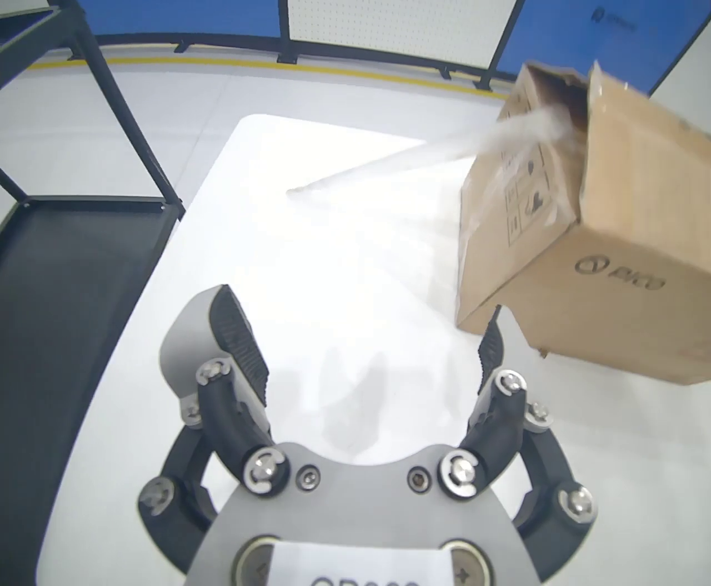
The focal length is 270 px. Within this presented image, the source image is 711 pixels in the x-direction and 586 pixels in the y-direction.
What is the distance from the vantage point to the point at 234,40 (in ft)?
5.612

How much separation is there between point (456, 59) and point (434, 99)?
41.1cm

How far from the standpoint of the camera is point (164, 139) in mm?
1242

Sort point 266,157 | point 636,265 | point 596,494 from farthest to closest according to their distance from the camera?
point 266,157
point 596,494
point 636,265

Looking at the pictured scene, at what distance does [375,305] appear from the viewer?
0.921 ft

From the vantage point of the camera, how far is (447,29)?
5.531 ft

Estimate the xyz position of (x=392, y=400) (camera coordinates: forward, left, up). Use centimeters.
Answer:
(23.6, -2.8, -9.7)

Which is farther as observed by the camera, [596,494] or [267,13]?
[267,13]

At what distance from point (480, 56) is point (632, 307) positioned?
98.02 inches

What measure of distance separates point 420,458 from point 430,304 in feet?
0.776

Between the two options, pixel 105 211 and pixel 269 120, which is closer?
pixel 269 120

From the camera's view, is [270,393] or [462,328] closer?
[270,393]

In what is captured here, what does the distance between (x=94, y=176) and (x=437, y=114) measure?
188.4 centimetres

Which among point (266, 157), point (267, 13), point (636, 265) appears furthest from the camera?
point (267, 13)

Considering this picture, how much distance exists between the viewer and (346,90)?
1694 mm

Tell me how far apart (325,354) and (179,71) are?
2264mm

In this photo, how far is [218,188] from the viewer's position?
1.098 feet

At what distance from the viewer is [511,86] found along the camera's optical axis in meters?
2.027

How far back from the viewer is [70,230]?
511 millimetres

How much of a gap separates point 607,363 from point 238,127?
0.578 meters

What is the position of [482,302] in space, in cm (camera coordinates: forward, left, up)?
(22.7, -10.5, -0.8)

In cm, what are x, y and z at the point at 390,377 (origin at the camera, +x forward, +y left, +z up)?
(24.6, -2.8, -7.9)

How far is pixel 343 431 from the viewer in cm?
22.0
